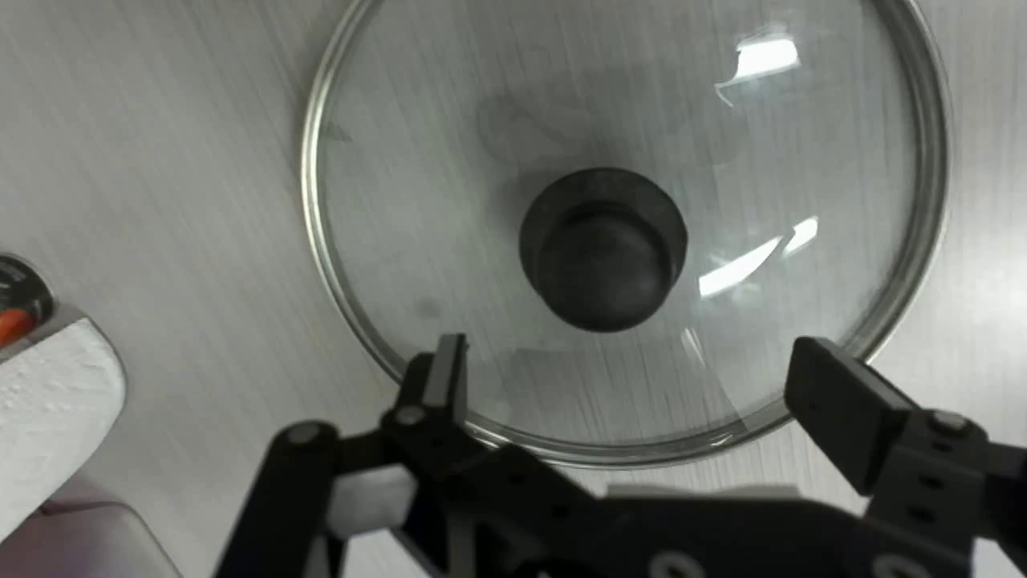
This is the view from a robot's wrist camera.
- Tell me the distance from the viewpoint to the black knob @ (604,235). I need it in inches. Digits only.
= 7.8
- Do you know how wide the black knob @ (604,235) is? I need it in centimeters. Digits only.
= 5.9
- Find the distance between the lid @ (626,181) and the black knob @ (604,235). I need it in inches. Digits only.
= 1.0
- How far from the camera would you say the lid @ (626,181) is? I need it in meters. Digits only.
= 0.207
